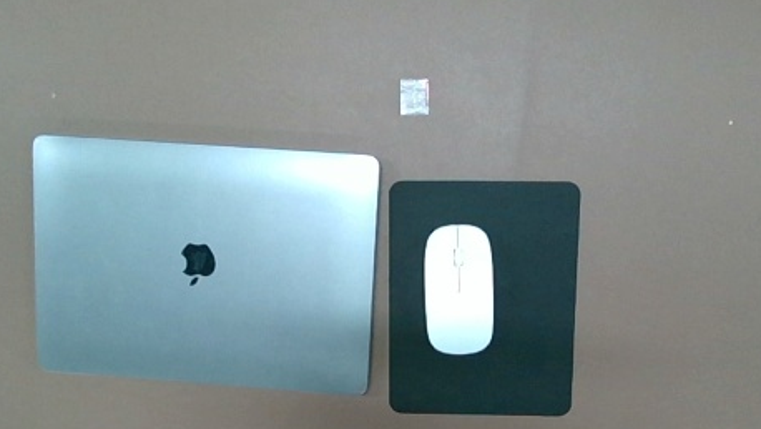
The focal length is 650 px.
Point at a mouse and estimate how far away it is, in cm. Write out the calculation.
Position in the image: (457, 246)
Edge pixels: (458, 225), (458, 355)
Apparent size = 355 − 225 = 130 px
Actual size ≈ 11.4 cm
Depth = focal length × actual size ÷ apparent size = 650 × 11.4 ÷ 130 = 57.0 cm
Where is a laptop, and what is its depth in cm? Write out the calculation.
Position in the image: (195, 263)
Edge pixels: (35, 254), (372, 275)
Apparent size = √((372 − 35)² + (275 − 254)²) = 338 px
Actual size ≈ 30.5 cm
Depth = focal length × actual size ÷ apparent size = 650 × 30.5 ÷ 338 = 58.7 cm
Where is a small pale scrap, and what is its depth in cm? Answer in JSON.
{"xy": [412, 88], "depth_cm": 54.1}
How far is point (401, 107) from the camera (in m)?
0.54
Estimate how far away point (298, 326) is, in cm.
56.8
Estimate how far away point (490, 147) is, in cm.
54.6
